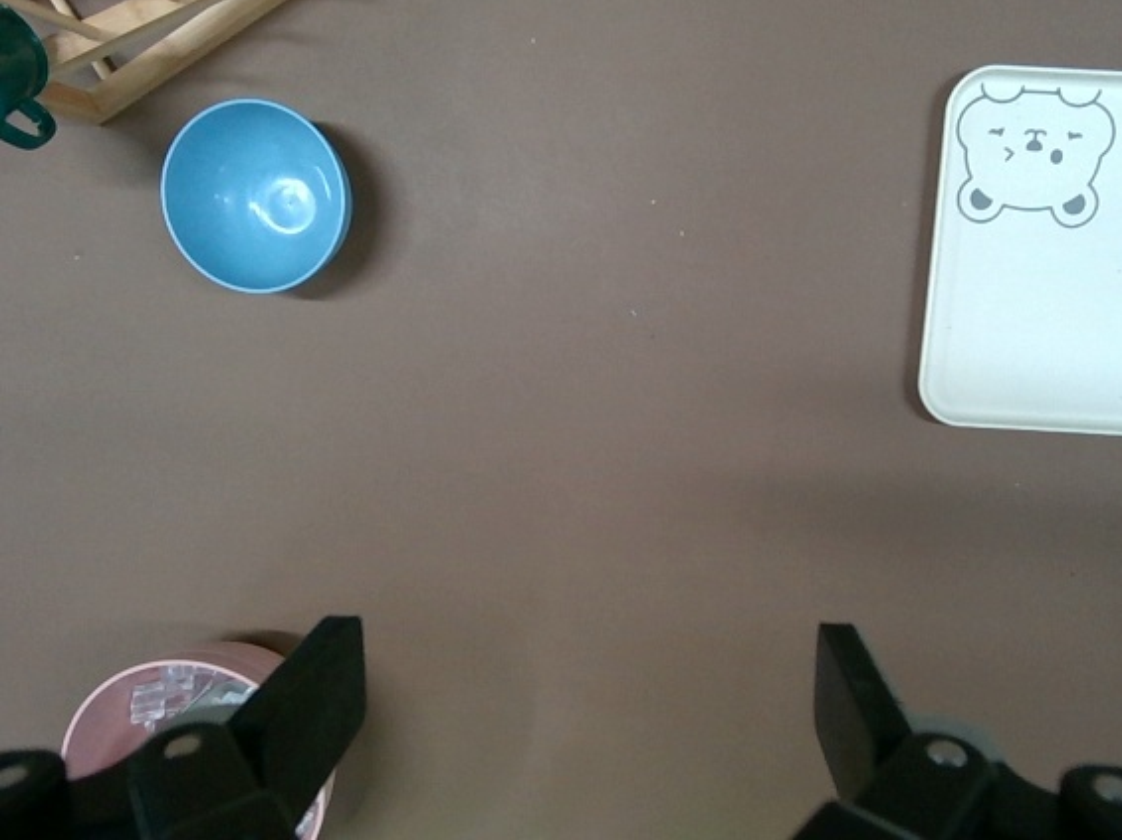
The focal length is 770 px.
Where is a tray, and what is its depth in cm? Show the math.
Position in the image: (1099, 300)
Opposite edges: (1092, 433), (1111, 71)
Apparent size = sqrt((1111 - 1092)^2 + (433 - 71)^2) = 362 px
True size ≈ 26.9 cm
Distance = focal length * true size / apparent size = 770 * 26.9 / 362 = 57.2 cm
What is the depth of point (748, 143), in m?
0.575
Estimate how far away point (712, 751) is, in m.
0.638
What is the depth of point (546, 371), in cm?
60.3
